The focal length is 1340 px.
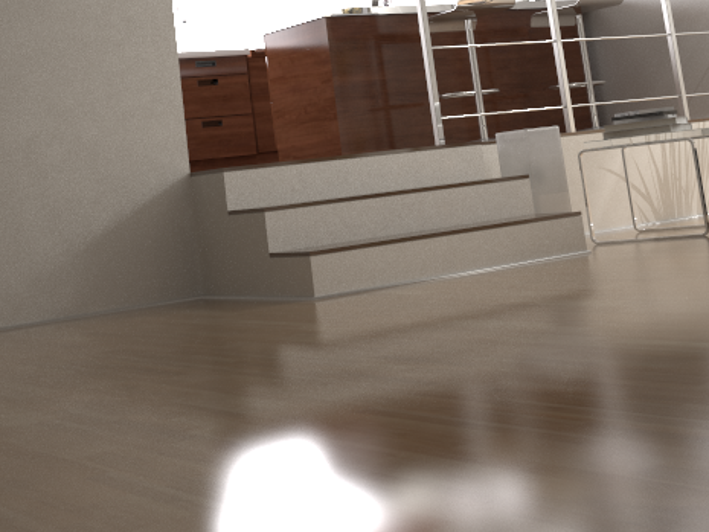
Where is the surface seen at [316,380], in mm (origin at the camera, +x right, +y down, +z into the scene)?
(-75, 211, 2680)

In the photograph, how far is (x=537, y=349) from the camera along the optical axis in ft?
9.07

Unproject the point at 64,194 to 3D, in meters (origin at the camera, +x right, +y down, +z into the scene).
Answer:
(-1.01, -0.24, 4.71)

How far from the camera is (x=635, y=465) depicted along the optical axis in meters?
1.72

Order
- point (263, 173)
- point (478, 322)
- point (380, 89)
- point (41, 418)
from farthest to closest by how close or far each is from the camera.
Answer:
point (380, 89) → point (263, 173) → point (478, 322) → point (41, 418)

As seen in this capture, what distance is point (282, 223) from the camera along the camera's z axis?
15.2 feet

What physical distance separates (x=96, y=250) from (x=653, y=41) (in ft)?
13.3

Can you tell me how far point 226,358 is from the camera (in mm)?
3158

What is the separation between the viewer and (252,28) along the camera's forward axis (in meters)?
9.34

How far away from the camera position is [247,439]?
2.15 meters

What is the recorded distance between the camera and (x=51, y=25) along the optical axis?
468 centimetres

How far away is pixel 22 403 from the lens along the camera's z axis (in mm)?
2806

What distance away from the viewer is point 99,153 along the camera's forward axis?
479cm

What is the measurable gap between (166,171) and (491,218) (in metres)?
1.23

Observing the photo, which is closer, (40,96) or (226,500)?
(226,500)

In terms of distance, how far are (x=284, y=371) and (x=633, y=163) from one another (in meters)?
3.80

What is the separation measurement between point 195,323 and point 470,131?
3660 mm

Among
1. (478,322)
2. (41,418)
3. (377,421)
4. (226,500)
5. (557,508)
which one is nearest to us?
(557,508)

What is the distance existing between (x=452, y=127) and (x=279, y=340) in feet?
13.5

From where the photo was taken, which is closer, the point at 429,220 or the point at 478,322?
the point at 478,322

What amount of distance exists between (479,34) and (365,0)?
248 cm

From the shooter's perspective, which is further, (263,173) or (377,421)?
(263,173)

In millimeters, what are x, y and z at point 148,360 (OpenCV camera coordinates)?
(-490, 220, 3291)
